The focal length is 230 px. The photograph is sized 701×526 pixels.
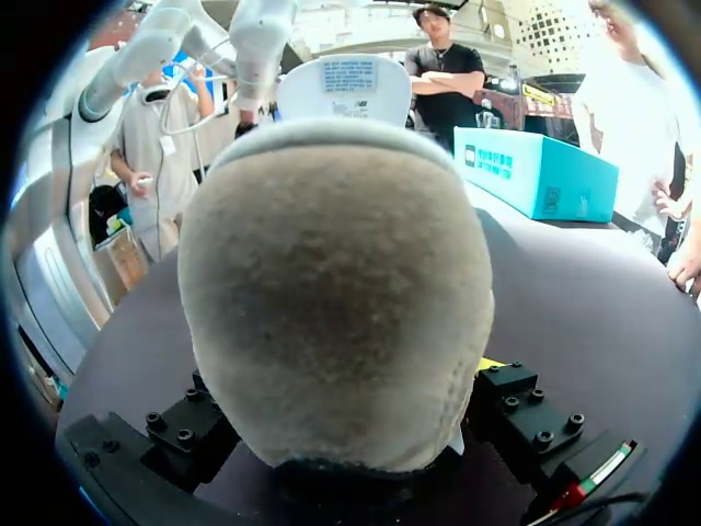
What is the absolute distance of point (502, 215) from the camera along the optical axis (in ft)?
1.04

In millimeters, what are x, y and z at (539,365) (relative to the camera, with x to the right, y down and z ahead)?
(111, 62, 107)

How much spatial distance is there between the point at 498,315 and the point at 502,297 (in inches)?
0.89

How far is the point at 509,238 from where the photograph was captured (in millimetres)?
252

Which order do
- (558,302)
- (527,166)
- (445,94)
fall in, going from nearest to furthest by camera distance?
(558,302) < (527,166) < (445,94)

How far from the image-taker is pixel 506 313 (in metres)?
0.15

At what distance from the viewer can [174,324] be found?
161 millimetres

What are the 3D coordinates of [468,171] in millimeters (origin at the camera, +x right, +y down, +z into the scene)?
(258, -247, 505)

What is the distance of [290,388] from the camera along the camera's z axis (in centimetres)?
4.2

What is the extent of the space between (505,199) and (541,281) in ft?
0.85

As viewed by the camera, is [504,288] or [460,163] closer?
[504,288]

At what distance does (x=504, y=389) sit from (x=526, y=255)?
21.1cm

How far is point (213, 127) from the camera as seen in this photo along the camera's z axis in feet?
8.90

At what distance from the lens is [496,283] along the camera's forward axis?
0.18m

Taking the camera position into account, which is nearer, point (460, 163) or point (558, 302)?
point (558, 302)

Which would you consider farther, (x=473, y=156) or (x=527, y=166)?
(x=473, y=156)

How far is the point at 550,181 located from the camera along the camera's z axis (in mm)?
259

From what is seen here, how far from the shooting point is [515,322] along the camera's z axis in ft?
0.46

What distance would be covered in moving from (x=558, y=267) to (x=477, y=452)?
0.22 m

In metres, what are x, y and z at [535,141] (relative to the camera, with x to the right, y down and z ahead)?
(0.260, -0.196, 0.242)

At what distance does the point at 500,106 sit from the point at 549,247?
6.30 metres

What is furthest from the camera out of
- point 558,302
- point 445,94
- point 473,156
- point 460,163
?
point 445,94

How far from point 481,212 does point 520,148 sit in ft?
0.47
